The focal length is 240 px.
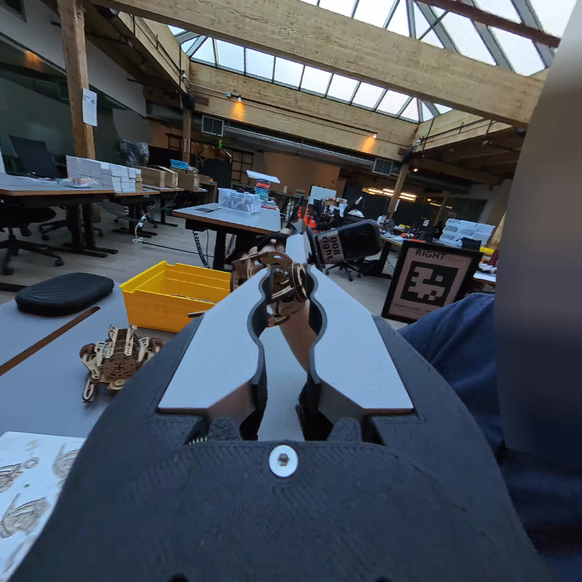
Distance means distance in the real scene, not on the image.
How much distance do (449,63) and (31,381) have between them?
219.66 inches

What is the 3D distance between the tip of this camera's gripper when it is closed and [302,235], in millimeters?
95

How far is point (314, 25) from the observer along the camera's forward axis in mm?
3352

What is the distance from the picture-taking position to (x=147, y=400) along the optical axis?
66 millimetres

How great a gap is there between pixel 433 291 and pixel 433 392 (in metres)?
0.939

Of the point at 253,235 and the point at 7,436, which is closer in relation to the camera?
the point at 7,436

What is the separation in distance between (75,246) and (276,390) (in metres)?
3.410

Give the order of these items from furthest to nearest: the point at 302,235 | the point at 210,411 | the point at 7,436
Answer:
the point at 7,436, the point at 302,235, the point at 210,411

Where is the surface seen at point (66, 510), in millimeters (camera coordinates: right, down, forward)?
(-43, 42, 47)

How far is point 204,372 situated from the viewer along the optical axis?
0.241 feet

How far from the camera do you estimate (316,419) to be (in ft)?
1.235

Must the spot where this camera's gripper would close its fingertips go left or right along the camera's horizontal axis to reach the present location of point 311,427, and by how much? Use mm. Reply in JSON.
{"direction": "right", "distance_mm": 32}

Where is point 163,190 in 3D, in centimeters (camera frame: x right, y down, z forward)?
(-204.4, -162.0, 392.4)

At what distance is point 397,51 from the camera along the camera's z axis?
11.636ft

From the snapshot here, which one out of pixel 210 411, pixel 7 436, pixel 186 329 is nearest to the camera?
pixel 210 411

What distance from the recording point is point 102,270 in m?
2.548

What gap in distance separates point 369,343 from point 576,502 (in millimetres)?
324

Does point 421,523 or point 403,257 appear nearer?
point 421,523

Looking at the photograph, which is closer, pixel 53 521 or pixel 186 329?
pixel 53 521

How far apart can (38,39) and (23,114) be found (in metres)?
1.271

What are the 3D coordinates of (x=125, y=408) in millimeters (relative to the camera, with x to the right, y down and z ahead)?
(-43, 31, 64)

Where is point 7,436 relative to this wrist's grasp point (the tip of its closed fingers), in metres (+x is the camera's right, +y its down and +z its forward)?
(-0.362, 0.201, 0.160)

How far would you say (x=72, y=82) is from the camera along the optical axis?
337.8 cm

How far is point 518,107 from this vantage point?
13.017 ft

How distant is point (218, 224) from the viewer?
176.1 centimetres

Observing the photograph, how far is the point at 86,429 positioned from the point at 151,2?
16.451 feet

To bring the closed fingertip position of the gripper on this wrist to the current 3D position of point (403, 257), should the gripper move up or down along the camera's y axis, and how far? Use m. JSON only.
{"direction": "up", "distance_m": 0.102}
